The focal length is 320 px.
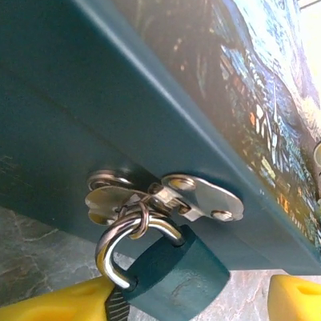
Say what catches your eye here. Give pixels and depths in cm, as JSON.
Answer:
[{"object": "small teal padlock", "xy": [174, 276], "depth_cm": 7.8}]

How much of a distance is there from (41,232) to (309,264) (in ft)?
0.29

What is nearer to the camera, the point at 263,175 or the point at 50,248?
the point at 263,175

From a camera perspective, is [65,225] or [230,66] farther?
[65,225]

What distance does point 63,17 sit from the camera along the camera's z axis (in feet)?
0.13

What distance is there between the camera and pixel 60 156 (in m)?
0.07

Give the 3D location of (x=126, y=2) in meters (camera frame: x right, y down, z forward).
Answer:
(-0.004, -0.020, 0.042)

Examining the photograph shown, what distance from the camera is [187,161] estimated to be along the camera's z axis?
0.193 ft

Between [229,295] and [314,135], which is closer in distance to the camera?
[314,135]

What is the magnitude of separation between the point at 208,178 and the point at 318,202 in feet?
0.21

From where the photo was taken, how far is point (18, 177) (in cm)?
7.9

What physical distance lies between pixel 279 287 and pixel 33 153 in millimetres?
68

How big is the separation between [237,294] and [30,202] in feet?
0.53

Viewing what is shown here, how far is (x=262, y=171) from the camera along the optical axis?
68 millimetres

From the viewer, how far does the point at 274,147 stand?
0.08 m

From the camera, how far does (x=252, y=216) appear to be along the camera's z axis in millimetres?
74

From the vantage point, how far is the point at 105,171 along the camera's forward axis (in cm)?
7.0

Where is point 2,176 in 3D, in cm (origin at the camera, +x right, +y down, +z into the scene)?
(-3.8, 0.4, 8.0)
